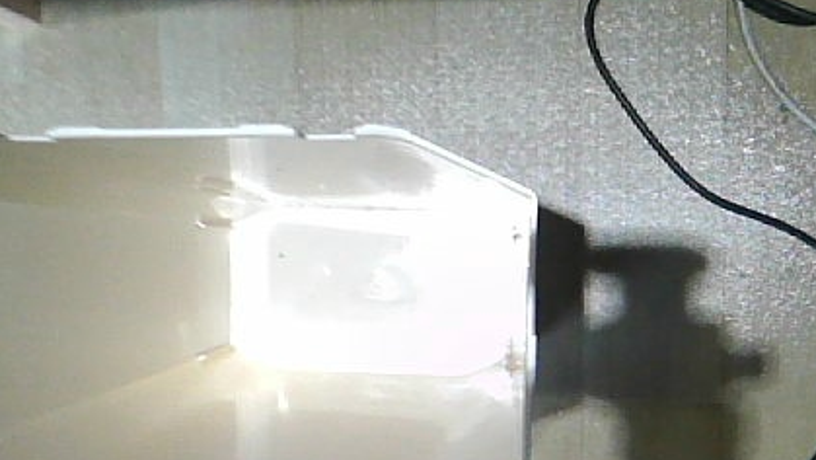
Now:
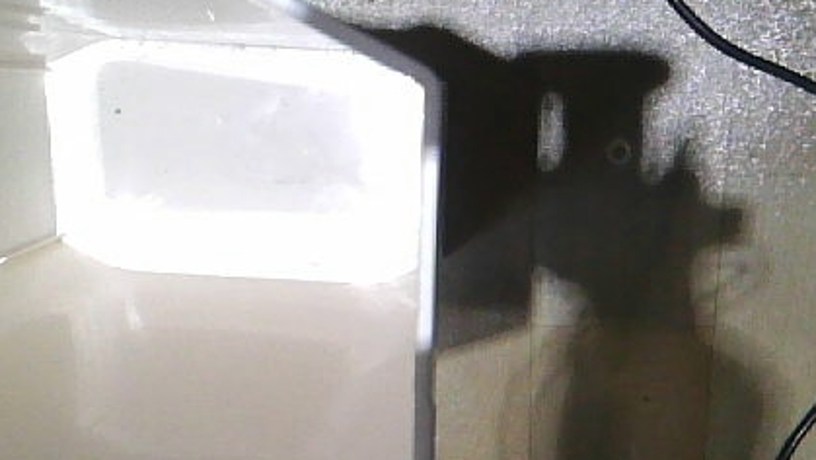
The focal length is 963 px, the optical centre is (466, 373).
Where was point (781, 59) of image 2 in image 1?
[759, 207]
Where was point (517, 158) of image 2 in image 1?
[567, 282]
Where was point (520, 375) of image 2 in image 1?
[574, 445]
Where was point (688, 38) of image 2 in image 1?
[689, 194]
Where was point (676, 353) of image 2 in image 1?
[694, 426]
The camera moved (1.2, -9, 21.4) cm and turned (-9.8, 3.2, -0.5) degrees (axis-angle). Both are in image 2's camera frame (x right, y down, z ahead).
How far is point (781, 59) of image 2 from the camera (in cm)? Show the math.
Match in image 1: (759, 207)
Lens distortion: small
Without the rotation = (759, 207) rotated by (9.8, -3.2, 0.5) degrees = (715, 37)
Shift in x = 715 - 781 = -66 px
Pixels from centre = 715 - 466 = 249 px
Depth = (focal length * move right - pixels from centre * move ahead) / shift = (963 * 1.2 - 249 * 21.4) / (-66) = (1155.6 - 5328.6) / (-66) = -4173 / (-66) = 63.2 cm
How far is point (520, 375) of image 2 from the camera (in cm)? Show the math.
Match in image 1: (574, 445)
Lens distortion: small
Without the rotation = (574, 445) rotated by (9.8, -3.2, 0.5) degrees = (520, 281)
Shift in y = 281 - 375 = -94 px
Pixels from centre = 281 - 373 = -92 px
Depth = (focal length * move down - pixels from centre * move ahead) / shift = (963 * (-9) - (-92) * 21.4) / (-94) = (-8667 - (-1968.8)) / (-94) = -6698.2 / (-94) = 71.3 cm
